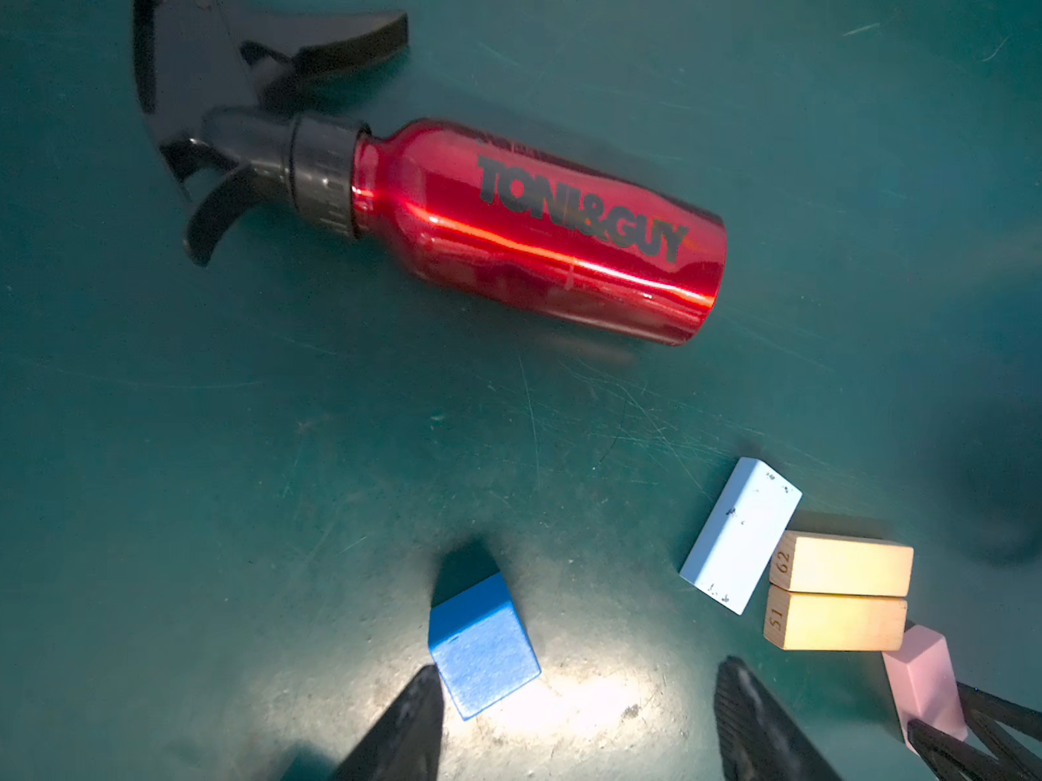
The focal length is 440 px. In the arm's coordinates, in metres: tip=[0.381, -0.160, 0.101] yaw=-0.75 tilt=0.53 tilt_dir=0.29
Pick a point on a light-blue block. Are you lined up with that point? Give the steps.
Light-blue block: pixel (479, 641)
Spot straight below the gripper: (510, 557)
Gap right in the image ≈ -0.015 m
Gap up in the image ≈ -0.018 m
Image right, in the arm's axes = (cos(yaw), sin(yaw)) = (cos(-0.75), sin(-0.75)) = (0.732, -0.682)
Image up, in the arm's axes = (-sin(yaw), cos(yaw)) = (0.682, 0.732)
Move = gap right × image right + gap up × image up = -0.015 × (0.732, -0.682) + (-0.018) × (0.682, 0.732) = (-0.023, -0.003) m
Target = tip + move = (0.381, -0.160) + (-0.023, -0.003) = (0.358, -0.163) m
Distance to move = √((-0.023)² + (-0.003)²) = 0.023 m
Lined up (within 0.02 m)? 0.023 ≥ 0.02, so no
